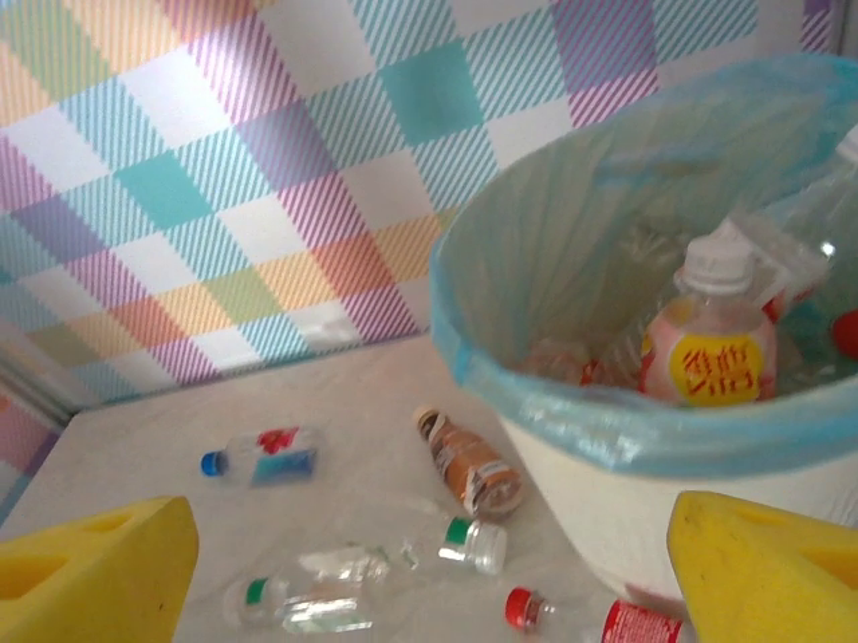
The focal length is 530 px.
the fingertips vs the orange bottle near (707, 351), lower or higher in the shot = Lower
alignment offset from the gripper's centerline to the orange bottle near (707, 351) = Right: 13.8 centimeters; down: 5.4 centimeters
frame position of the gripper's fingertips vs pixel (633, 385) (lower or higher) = Lower
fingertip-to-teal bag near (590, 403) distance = 13.6 centimeters
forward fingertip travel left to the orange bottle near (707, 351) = 15.8 centimeters
